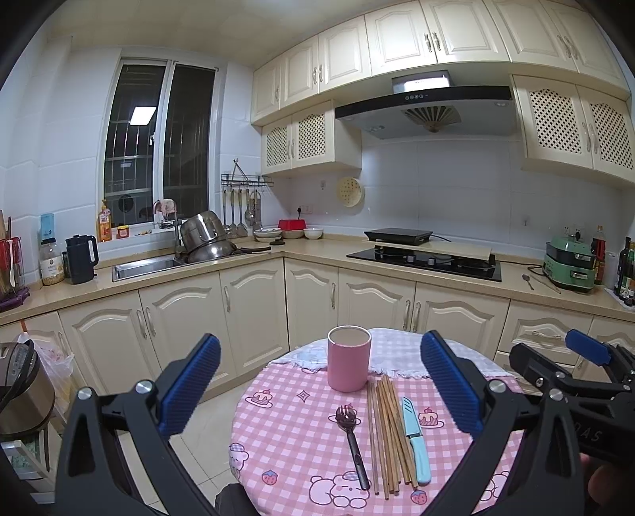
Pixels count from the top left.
Operator: What depth would a depth sensor at the camera report for pixel [491, 141]? Roughly is fine.
Robot: approximately 1.0 m
Operator: what is distance of pixel [376, 251] to the camera
Roughly is fine.
Robot: approximately 1.3 m
Operator: Let me know the depth of pixel [156, 233]. Roughly is fine.
Robot: approximately 1.3 m
Operator: From where the camera is, is pixel [387, 196] the more distant one compared to pixel [401, 290]?
Robot: yes
Operator: What's the camera's distance to pixel [302, 96]? Roughly is fine.
Robot: approximately 1.3 m
Operator: How far into the scene is pixel [456, 232], counting from the camera? Roughly is fine.
Robot: approximately 1.3 m
Operator: From pixel [387, 196], how far is pixel [376, 251]? Roughly is fine.
Robot: approximately 0.5 m
